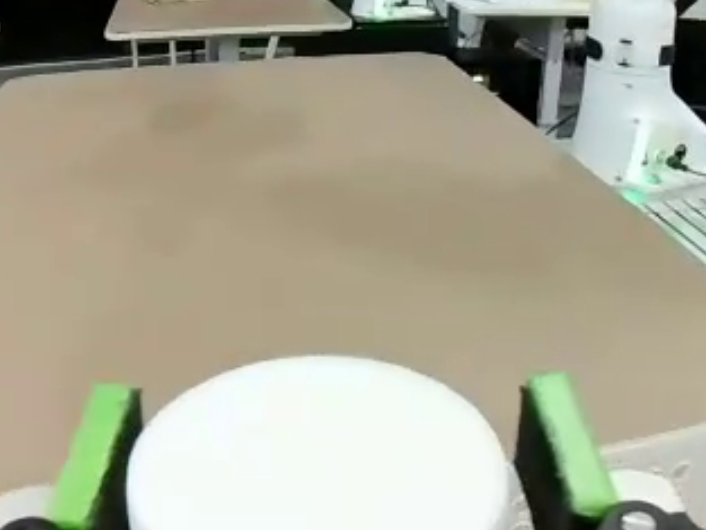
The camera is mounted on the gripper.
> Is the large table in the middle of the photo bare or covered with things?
Bare
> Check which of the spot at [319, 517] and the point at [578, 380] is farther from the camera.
the point at [578, 380]
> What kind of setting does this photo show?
An indoor room with tables and robotic equipment
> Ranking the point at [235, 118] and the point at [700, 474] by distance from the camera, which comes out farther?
the point at [235, 118]
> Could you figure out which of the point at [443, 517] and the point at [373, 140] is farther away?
the point at [373, 140]
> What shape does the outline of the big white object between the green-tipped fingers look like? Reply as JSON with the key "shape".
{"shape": "rounded"}
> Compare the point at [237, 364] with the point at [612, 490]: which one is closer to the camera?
the point at [612, 490]
